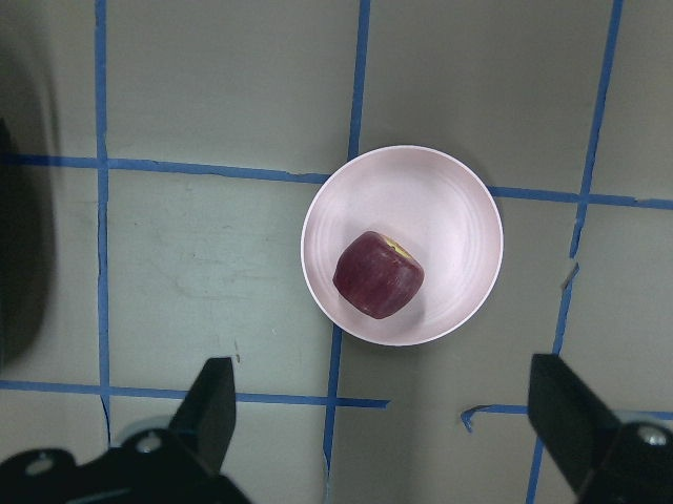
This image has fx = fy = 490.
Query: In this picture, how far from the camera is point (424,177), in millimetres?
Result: Around 482 mm.
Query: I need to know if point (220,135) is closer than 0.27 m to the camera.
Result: No
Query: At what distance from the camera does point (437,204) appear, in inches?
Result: It's roughly 19.3 in from the lens.
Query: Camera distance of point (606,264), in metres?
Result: 0.517 m from the camera.
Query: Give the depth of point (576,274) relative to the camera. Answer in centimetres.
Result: It's roughly 51.7 cm from the lens.
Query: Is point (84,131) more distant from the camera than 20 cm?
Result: Yes
